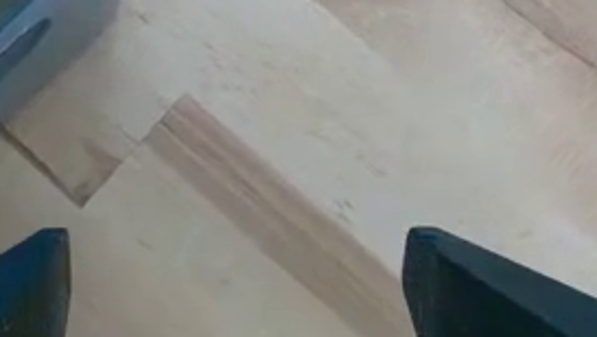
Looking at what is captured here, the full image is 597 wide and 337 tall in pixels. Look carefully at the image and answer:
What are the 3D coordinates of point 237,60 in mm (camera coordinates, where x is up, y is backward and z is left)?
(31, -201, 18)

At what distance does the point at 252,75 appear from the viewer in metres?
0.202

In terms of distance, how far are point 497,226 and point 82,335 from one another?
0.120 metres

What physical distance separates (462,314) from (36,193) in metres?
0.130

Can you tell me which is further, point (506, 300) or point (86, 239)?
point (86, 239)

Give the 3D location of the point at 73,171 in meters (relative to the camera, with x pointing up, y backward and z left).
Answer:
(-0.001, -0.191, 0.063)

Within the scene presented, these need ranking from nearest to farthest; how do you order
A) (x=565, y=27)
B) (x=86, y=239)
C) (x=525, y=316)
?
(x=525, y=316)
(x=86, y=239)
(x=565, y=27)

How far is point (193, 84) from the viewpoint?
19.8cm

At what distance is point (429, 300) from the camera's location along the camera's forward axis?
11.3 cm

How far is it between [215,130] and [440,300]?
105mm

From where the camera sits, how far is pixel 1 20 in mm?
190

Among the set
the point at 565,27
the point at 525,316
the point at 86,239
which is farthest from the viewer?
the point at 565,27

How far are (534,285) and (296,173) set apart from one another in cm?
11.4

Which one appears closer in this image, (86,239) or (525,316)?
(525,316)

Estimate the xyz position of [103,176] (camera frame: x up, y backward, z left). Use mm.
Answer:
(-2, -192, 54)

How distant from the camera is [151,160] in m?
0.195

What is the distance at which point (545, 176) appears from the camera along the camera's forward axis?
0.704ft

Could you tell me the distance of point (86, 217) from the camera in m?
0.191

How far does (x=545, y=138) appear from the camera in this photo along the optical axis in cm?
21.5

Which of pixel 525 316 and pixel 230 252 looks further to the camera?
pixel 230 252

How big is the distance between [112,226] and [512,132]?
116mm

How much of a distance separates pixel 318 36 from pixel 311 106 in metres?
0.020

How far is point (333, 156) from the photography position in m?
0.204
